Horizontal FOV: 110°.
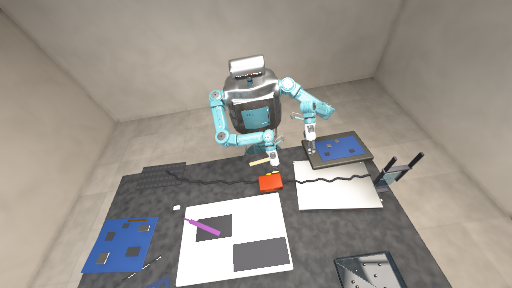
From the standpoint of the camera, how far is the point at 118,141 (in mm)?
2841

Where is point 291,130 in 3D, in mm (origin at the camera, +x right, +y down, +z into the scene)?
(491, -187, 2507)

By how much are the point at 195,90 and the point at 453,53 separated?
306.2 centimetres

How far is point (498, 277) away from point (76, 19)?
4.50m

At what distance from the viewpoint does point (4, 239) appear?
1.62 metres

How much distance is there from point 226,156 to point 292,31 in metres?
1.82

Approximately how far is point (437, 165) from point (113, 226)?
2980 mm

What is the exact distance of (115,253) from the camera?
1.09 metres

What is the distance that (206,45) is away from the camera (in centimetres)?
234.7

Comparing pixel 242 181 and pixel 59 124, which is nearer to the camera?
pixel 242 181

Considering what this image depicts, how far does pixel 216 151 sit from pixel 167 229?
137.6cm

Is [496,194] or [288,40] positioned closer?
[496,194]

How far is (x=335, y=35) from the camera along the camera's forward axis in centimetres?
242.7

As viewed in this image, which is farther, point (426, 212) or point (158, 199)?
point (426, 212)

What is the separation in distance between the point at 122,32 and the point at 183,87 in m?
0.91

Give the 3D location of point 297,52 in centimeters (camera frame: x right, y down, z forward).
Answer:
(58.3, -128.5, 254.7)

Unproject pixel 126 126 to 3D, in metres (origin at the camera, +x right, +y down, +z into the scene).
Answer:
(-2.177, -0.294, 3.049)

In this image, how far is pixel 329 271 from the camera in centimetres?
91.0

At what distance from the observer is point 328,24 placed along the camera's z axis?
2315 millimetres

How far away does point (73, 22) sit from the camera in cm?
201.5

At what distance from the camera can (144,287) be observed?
3.187 feet

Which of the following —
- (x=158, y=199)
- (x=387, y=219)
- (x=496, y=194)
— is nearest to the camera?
(x=387, y=219)

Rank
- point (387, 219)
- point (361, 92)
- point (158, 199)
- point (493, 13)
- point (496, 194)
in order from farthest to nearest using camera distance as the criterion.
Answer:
point (361, 92) → point (496, 194) → point (493, 13) → point (158, 199) → point (387, 219)
